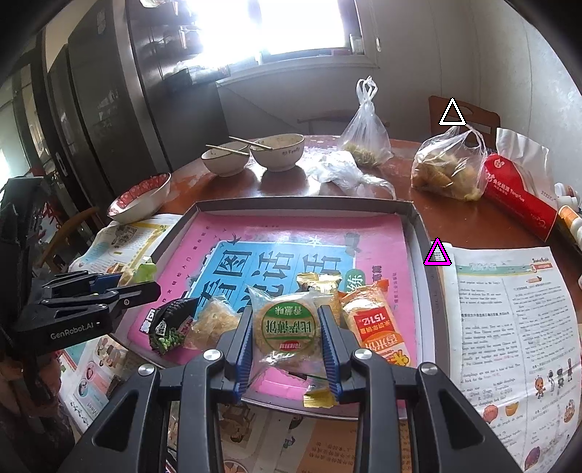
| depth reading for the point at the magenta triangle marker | 0.221 m. |
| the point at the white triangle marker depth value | 0.669 m. |
